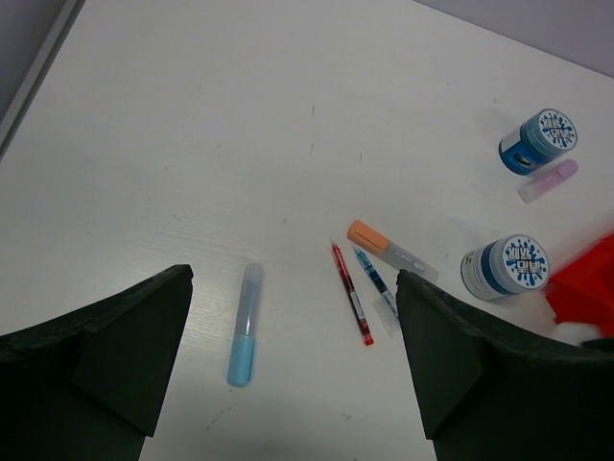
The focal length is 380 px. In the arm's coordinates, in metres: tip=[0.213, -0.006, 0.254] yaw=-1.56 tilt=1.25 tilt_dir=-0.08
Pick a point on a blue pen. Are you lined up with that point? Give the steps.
Blue pen: at (244, 343)
Where the gripper would land if lowered straight down: (237, 332)
Offset right in the image ~ 0.007 m
Offset up in the image ~ -0.010 m
Image right, in the arm's axes = (cos(yaw), sin(yaw)) = (cos(-1.56), sin(-1.56)) = (0.011, -1.000)
Image up, in the arm's axes = (-sin(yaw), cos(yaw)) = (1.000, 0.011)
Move = offset right * image right + offset up * image up = 0.007 * (0.011, -1.000) + (-0.010) * (1.000, 0.011) = (-0.010, -0.007) m
New position = tip + move = (0.213, -0.006) + (-0.010, -0.007) = (0.203, -0.013) m
Length of the move = sqrt((-0.010)**2 + (-0.007)**2) = 0.012 m
Lined up (within 0.02 m)? 0.012 < 0.02, so yes
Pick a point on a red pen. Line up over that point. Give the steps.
Red pen: at (338, 256)
Where the gripper would land if lowered straight down: (237, 332)
Offset right in the image ~ 0.106 m
Offset up in the image ~ 0.086 m
Image right, in the arm's axes = (cos(yaw), sin(yaw)) = (cos(-1.56), sin(-1.56)) = (0.011, -1.000)
Image up, in the arm's axes = (-sin(yaw), cos(yaw)) = (1.000, 0.011)
Move = offset right * image right + offset up * image up = 0.106 * (0.011, -1.000) + 0.086 * (1.000, 0.011) = (0.087, -0.105) m
New position = tip + move = (0.213, -0.006) + (0.087, -0.105) = (0.300, -0.111) m
Length of the move = sqrt(0.087**2 + (-0.105)**2) = 0.136 m
Lined up before the move (within 0.02 m)? 0.136 >= 0.02, so no
